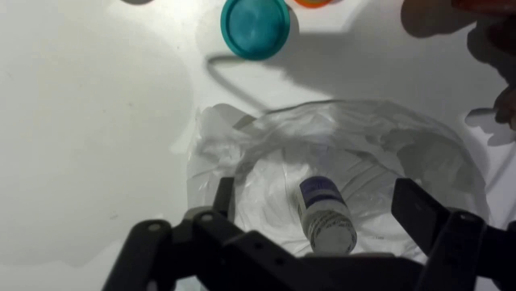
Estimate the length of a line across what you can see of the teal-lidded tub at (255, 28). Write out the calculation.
Physical size: about 5.0 cm
Edges: (221, 30), (289, 30)
Apparent size = 289 - 221 = 68 px
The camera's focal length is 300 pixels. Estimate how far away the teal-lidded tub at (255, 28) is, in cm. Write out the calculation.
Distance from the camera = focal length * physical size / apparent size = 300 * 5.0 / 68 = 22.1 cm
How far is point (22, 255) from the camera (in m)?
0.354
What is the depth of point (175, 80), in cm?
28.2
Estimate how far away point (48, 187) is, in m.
0.321
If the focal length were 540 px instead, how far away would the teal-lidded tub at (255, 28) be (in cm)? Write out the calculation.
Distance from the camera = focal length * physical size / apparent size = 540 * 5.0 / 68 = 39.7 cm
